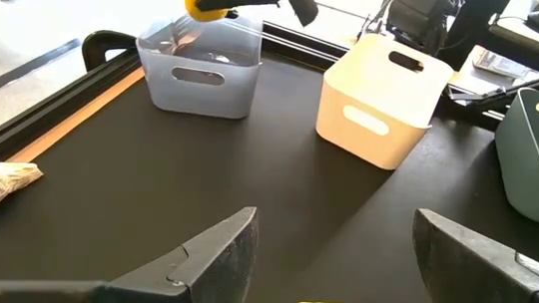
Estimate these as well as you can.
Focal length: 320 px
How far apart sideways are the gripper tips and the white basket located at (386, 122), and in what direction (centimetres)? 9cm right
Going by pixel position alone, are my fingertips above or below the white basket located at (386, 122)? below
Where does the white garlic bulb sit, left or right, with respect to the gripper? left
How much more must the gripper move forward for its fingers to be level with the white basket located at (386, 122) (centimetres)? 26cm
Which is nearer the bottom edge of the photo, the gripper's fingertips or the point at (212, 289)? the point at (212, 289)
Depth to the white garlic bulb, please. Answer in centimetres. 26cm
